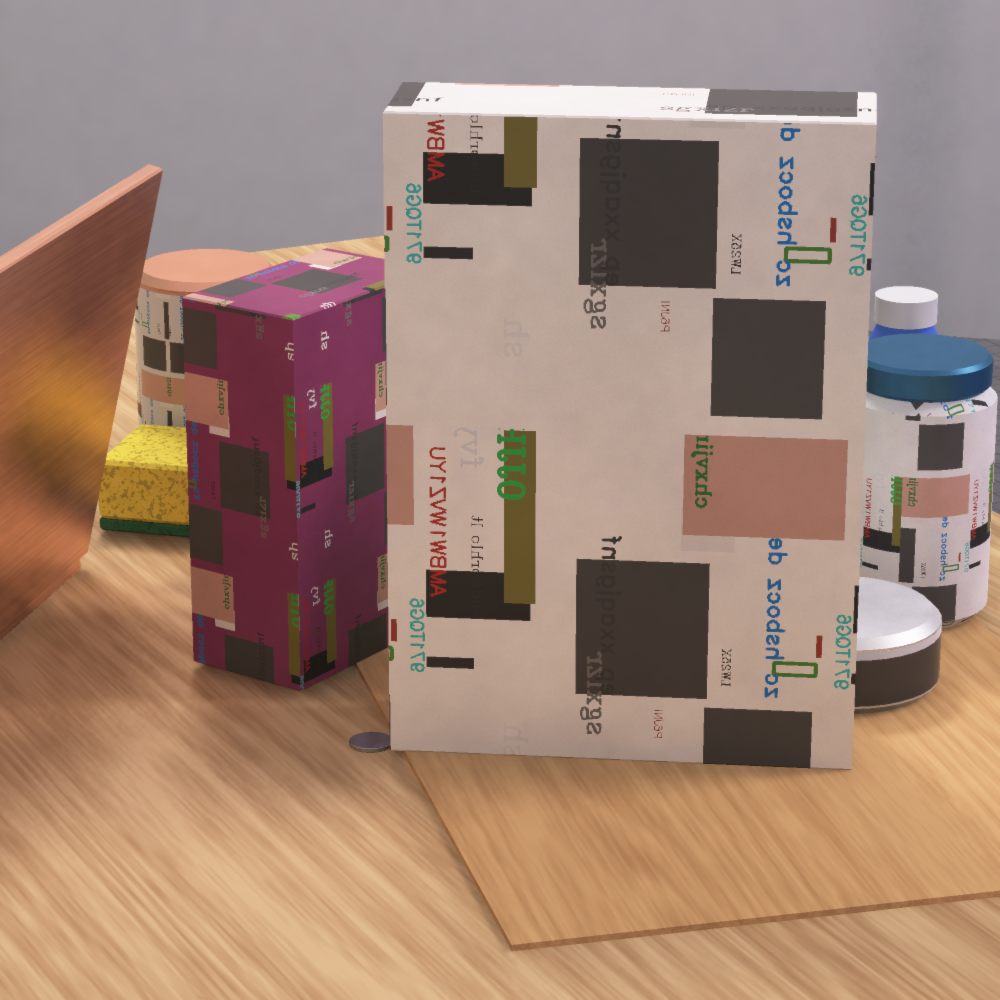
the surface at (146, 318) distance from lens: 170 centimeters.
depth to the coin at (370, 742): 141 centimeters.
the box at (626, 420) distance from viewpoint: 134 centimeters.
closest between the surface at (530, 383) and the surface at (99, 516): The surface at (530, 383).
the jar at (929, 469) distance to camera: 150 centimeters.
